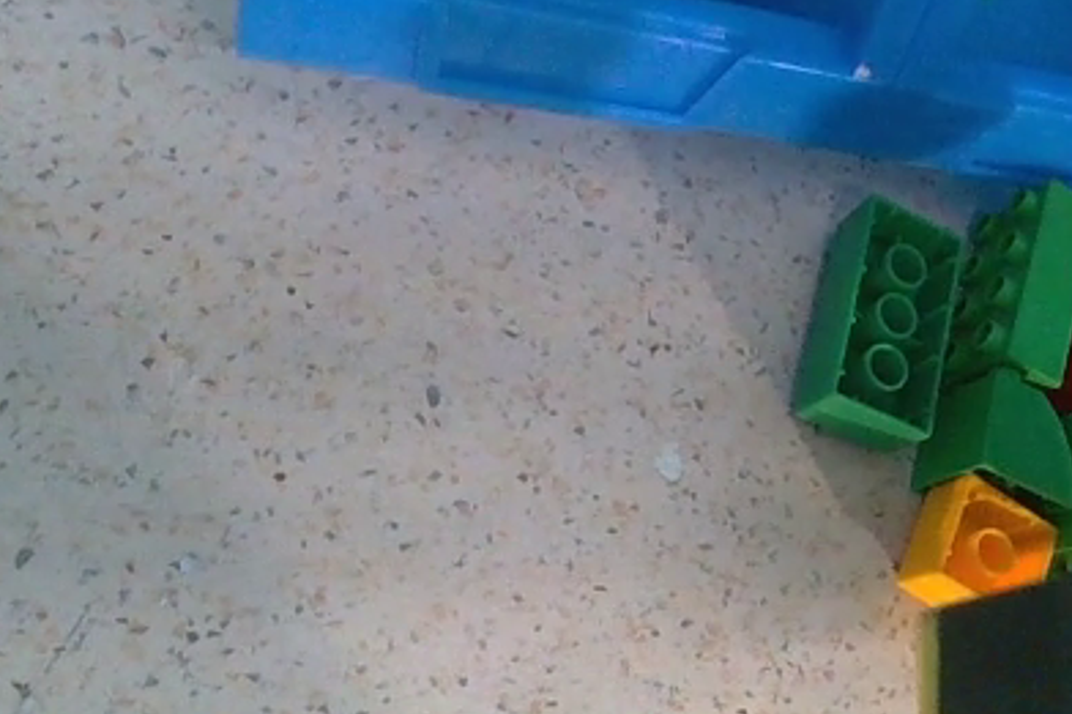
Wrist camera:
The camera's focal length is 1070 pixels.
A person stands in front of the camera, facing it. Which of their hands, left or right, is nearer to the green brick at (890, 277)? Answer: left
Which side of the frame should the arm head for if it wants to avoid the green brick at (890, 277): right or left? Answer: left
